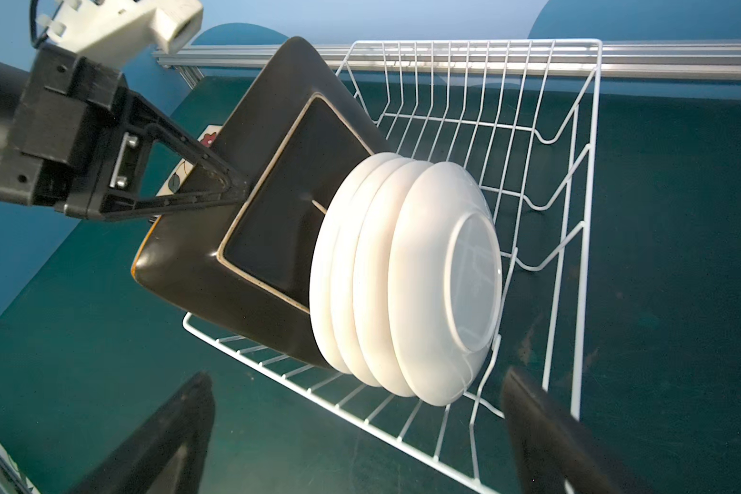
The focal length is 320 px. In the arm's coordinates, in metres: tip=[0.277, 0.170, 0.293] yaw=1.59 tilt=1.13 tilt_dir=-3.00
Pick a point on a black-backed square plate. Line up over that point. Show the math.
Black-backed square plate: at (268, 218)
Where the gripper would land: (420, 436)
Offset right in the picture ≈ -0.077 m
Offset up in the picture ≈ 0.115 m
Picture right, in the arm's axes = (cos(yaw), sin(yaw)) = (cos(1.59), sin(1.59)) = (-0.019, 1.000)
Picture up, in the arm's axes = (-sin(yaw), cos(yaw)) = (-1.000, -0.019)
Move = offset right × picture right + offset up × picture up = -0.077 × (-0.019, 1.000) + 0.115 × (-1.000, -0.019) = (-0.114, -0.079) m
Target = tip + move = (0.277, 0.170) + (-0.114, -0.079) = (0.163, 0.091) m
Distance to move = √((-0.114)² + (-0.079)²) = 0.139 m
Lined up to begin with (within 0.02 m)? 0.139 ≥ 0.02, so no
